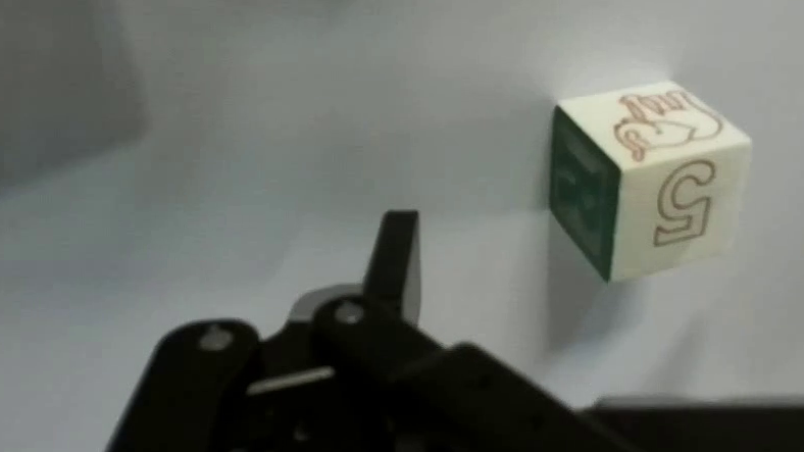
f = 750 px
Camera distance of the block at (647, 151), in mm? 148mm
What's the block at (647, 151)'s width, in mm? 45mm
